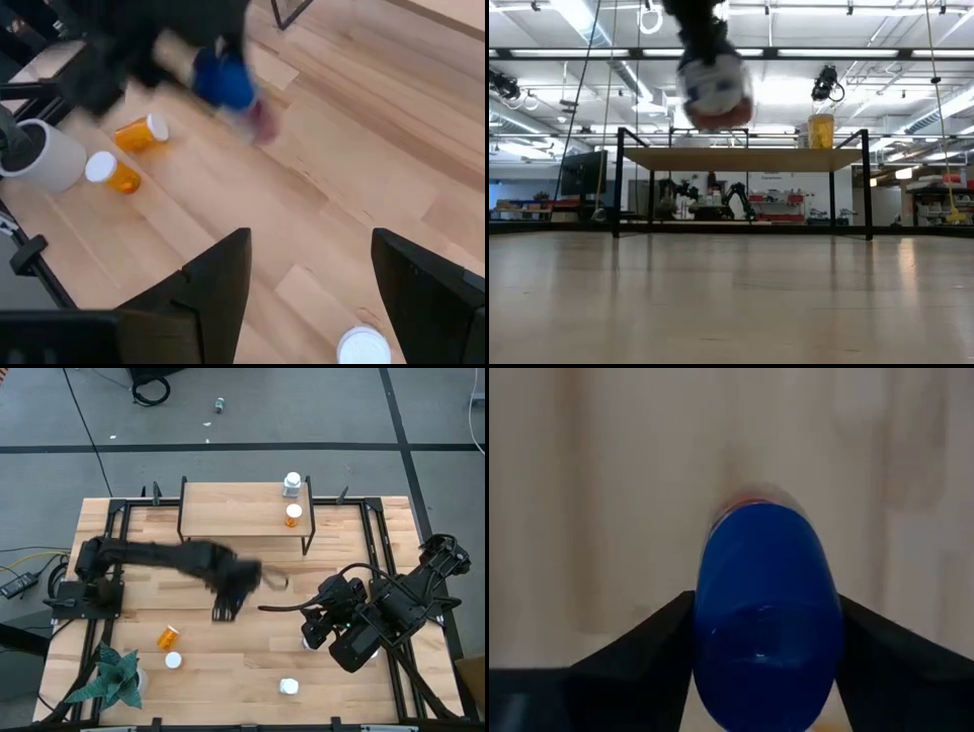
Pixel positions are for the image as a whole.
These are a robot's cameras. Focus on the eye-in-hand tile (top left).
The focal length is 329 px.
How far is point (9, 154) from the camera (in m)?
0.47
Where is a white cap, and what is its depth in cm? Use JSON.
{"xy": [364, 347], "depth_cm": 27.8}
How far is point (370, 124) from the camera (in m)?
0.46
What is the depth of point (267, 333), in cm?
38.7
